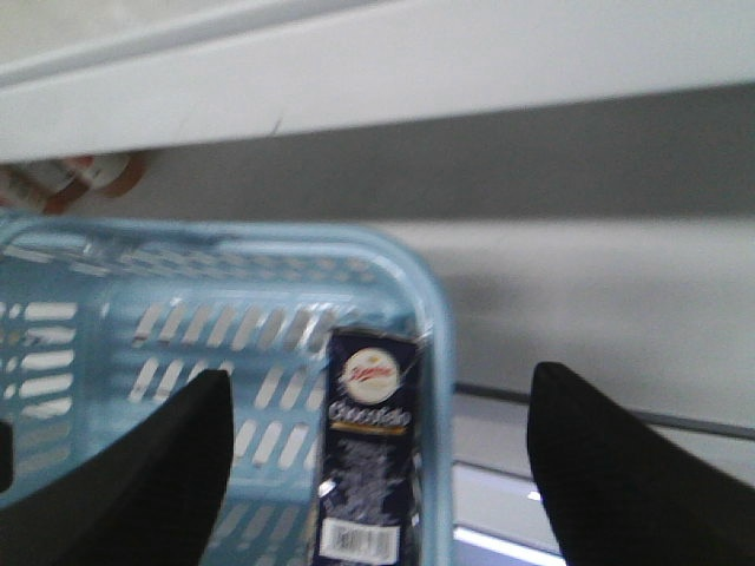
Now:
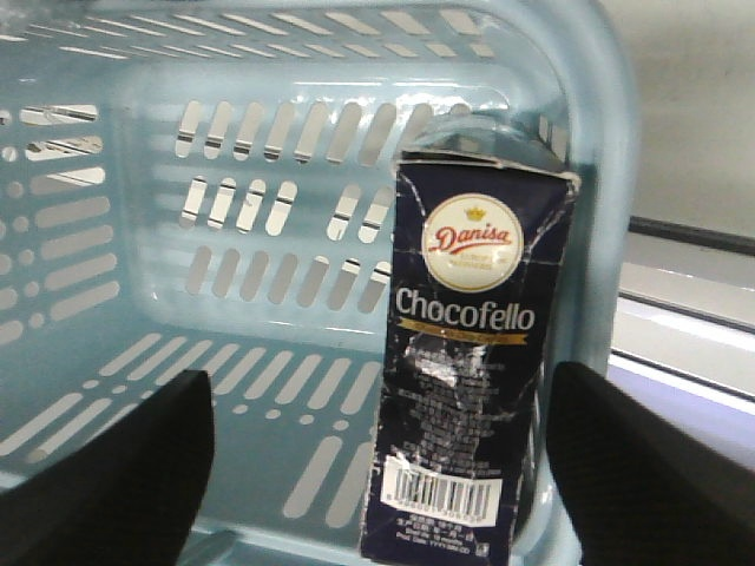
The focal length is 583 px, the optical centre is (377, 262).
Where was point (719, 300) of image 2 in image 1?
[514, 437]
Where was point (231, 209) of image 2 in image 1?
[167, 385]
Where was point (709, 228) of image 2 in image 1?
[500, 387]
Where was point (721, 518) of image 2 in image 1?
on the gripper
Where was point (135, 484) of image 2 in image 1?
on the gripper
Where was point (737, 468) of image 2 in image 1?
on the gripper
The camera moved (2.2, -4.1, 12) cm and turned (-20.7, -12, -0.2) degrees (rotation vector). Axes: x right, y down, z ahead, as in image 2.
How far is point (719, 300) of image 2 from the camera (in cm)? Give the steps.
Match in image 1: (514, 437)
Lens distortion: small
With the camera's turn undone = (514, 437) rotated by (20.7, 12, 0.2) degrees = (643, 226)
Parallax in x = 643 - 719 = -76 px
Pixels from centre = 643 - 377 = 266 px
Depth = (focal length × move right - pixels from centre × move ahead) / parallax = (583 × 2.2 - 266 × 12) / (-76) = (1282.6 - 3192) / (-76) = -1909.4 / (-76) = 25.1 cm
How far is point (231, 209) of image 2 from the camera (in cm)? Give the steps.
Match in image 1: (167, 385)
Lens distortion: small
With the camera's turn undone = (167, 385) rotated by (20.7, 12, 0.2) degrees = (299, 170)
Parallax in x = 299 - 231 = 68 px
Pixels from centre = 299 - 377 = -78 px
Depth = (focal length × move right - pixels from centre × move ahead) / parallax = (583 × 2.2 - (-78) × 12) / 68 = (1282.6 - (-936)) / 68 = 2218.6 / 68 = 32.6 cm
